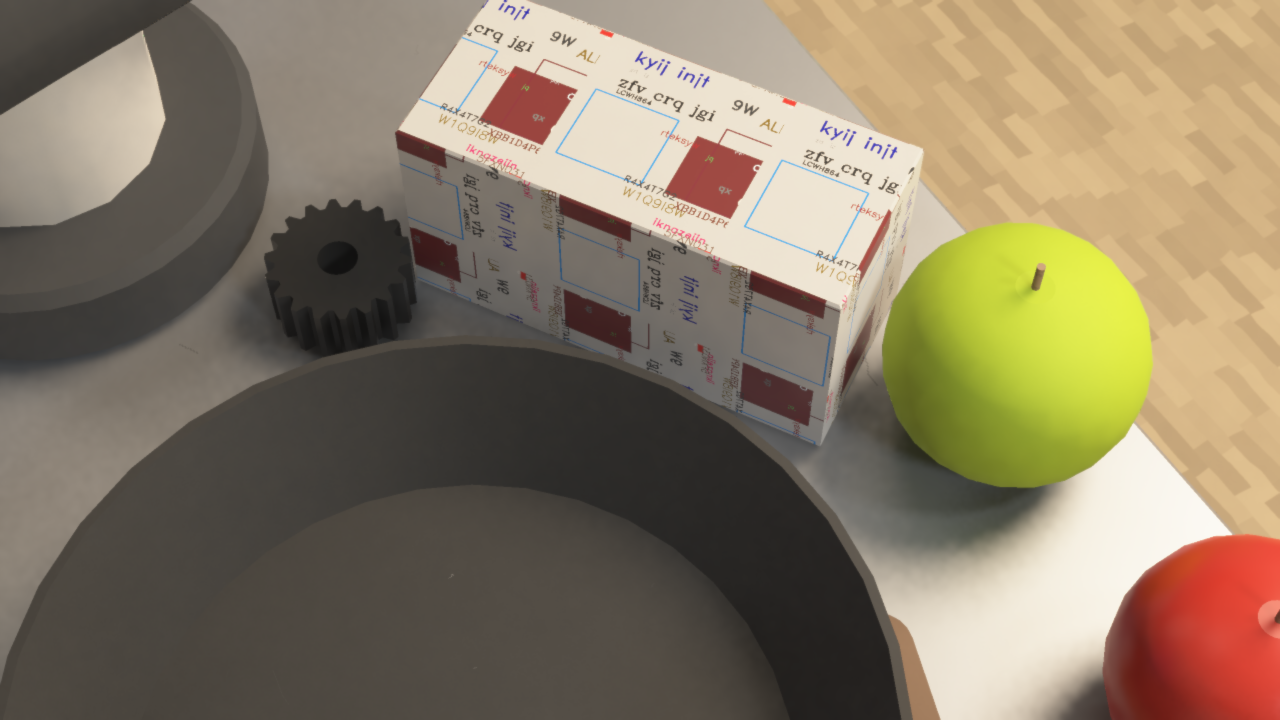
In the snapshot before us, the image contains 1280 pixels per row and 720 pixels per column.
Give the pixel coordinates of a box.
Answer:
[657, 212]

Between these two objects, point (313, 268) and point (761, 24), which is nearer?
point (313, 268)

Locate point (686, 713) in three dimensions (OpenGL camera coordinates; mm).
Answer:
(13, -99, -595)

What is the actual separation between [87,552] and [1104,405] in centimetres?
28.5

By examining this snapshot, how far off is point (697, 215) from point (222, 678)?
0.617 feet

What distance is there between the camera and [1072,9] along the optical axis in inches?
72.98

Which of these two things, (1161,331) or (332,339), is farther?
(1161,331)

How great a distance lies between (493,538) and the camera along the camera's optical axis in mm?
624

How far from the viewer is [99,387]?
658 mm

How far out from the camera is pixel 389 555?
0.621 metres

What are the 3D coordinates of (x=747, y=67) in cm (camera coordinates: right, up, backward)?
(3.7, 10.1, -72.6)

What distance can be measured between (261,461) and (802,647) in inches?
6.46

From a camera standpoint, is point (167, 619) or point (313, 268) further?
point (313, 268)

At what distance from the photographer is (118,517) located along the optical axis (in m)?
0.586

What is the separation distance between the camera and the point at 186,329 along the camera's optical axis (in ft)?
2.196

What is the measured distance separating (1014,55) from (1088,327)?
50.36 inches

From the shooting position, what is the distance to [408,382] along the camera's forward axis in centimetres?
61.5

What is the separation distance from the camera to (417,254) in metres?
0.666
